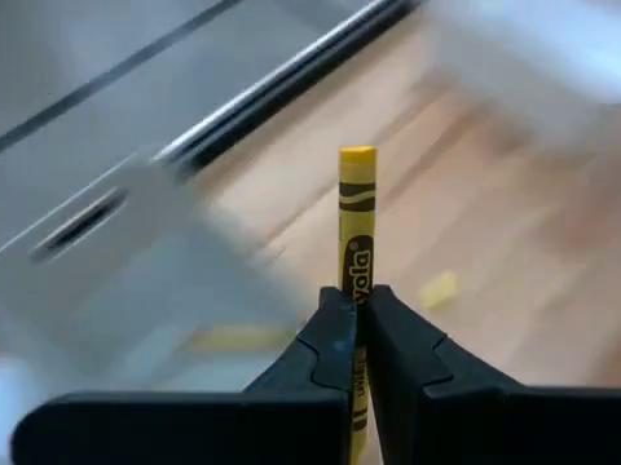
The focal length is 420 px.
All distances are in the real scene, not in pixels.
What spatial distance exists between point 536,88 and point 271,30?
1.66m

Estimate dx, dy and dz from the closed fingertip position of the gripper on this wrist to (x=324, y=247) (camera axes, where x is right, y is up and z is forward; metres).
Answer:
(-0.002, 0.008, 0.215)

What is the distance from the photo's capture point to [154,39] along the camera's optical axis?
1.72 meters

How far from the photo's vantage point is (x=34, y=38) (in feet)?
5.75

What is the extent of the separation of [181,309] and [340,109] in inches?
8.94

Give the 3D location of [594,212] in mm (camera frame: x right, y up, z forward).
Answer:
(226, 16, 326)

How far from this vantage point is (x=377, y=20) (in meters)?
0.43

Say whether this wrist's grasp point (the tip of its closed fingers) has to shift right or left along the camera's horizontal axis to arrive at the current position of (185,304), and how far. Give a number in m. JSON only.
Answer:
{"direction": "left", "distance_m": 0.103}

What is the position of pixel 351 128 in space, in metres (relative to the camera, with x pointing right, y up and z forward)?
(0.037, 0.094, 0.380)

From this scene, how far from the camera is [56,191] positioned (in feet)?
4.61

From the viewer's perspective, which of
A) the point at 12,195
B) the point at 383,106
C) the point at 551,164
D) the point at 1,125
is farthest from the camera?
the point at 1,125

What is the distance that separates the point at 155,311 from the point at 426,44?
325 millimetres

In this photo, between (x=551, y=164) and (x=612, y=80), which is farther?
(x=551, y=164)

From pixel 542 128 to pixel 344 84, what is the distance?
18.1 cm

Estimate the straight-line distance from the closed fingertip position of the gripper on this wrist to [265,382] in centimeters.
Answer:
5.3

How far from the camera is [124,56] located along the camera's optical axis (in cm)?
167.5

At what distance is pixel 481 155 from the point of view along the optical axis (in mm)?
358

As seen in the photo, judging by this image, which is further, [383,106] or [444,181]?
[383,106]

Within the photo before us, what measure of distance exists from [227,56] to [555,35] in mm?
1523

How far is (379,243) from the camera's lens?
0.32 metres

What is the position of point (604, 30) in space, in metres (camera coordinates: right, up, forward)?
(0.259, 0.178, 0.360)

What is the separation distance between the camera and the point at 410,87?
0.40m

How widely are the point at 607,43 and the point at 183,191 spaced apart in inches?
15.09

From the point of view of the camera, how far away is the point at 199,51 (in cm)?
171.7

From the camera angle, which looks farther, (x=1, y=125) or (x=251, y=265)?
(x=1, y=125)

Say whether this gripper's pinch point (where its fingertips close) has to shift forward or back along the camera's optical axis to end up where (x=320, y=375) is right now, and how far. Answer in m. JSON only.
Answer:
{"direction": "back", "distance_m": 0.047}

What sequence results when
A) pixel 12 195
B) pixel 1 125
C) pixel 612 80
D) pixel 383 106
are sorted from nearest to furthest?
pixel 612 80, pixel 383 106, pixel 12 195, pixel 1 125
